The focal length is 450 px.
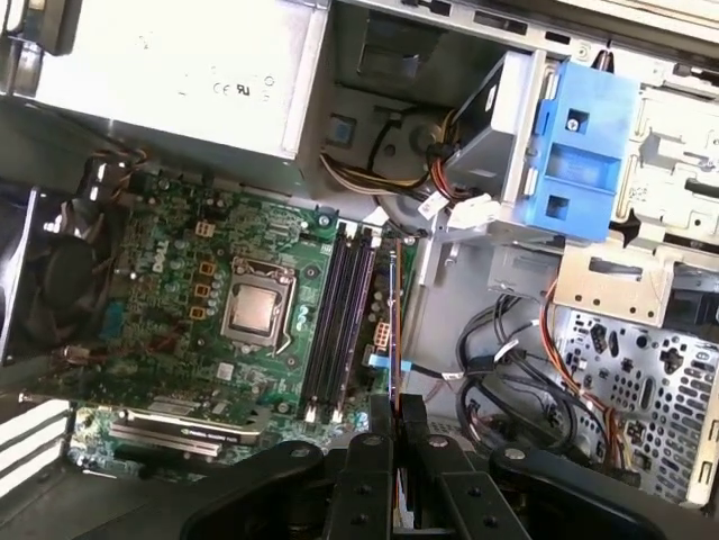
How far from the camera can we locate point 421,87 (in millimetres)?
329

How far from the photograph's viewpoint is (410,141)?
0.377 meters

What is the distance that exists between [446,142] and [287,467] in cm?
28.0

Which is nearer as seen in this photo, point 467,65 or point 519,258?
point 467,65

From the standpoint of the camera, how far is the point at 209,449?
1.160 feet

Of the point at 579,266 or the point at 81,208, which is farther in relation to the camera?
the point at 81,208

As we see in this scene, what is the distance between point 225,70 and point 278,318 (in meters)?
0.198

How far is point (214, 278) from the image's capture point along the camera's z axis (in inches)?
14.24

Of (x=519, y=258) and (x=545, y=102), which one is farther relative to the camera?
(x=519, y=258)

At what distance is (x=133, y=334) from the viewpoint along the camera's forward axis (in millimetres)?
361

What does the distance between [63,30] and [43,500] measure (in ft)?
1.027

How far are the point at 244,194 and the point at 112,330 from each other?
153 millimetres

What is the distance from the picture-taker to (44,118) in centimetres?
23.6

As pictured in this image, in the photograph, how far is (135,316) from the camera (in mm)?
361

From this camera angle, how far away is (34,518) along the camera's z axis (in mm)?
300

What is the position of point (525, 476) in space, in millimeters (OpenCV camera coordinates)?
(37, 45, 99)

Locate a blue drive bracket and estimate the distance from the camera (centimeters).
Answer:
(584, 156), 22.1 centimeters

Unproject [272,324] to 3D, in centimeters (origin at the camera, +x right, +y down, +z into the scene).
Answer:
(-7.1, 4.0, 36.1)
